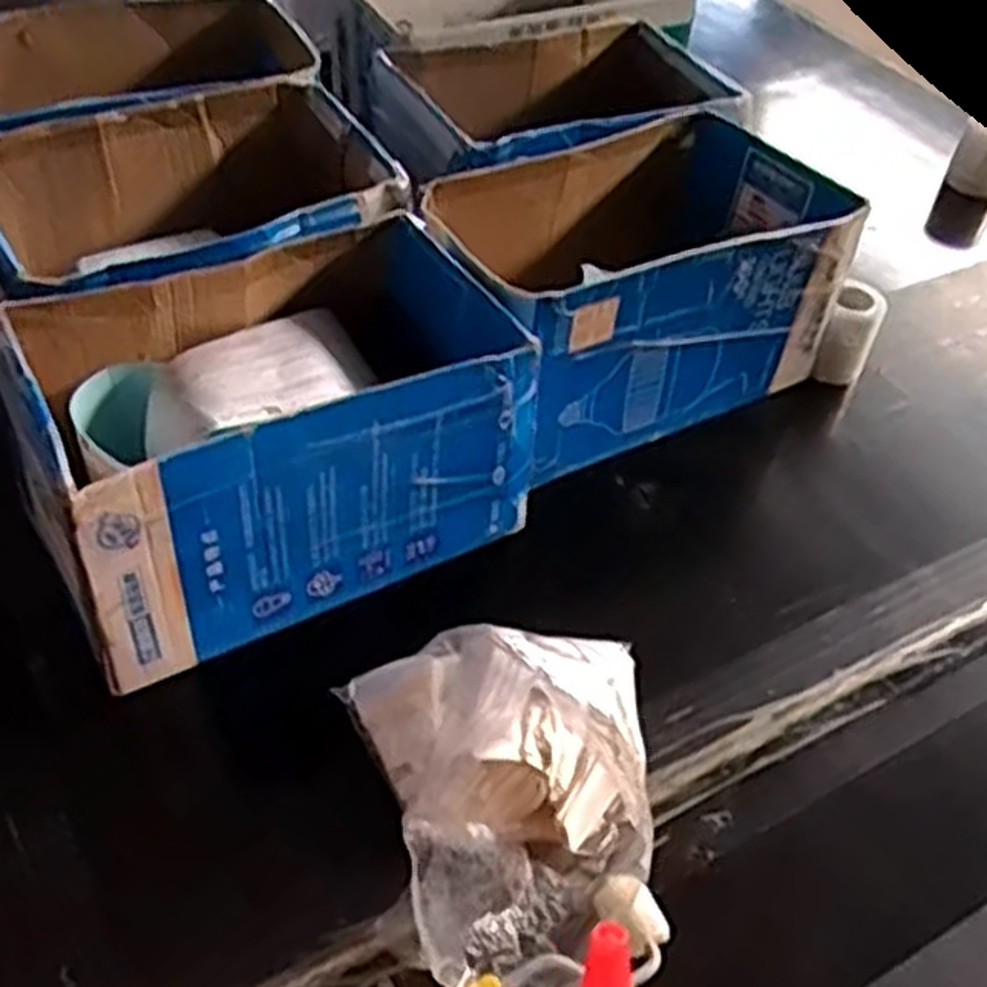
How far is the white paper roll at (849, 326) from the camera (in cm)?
81.0
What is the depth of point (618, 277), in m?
0.686
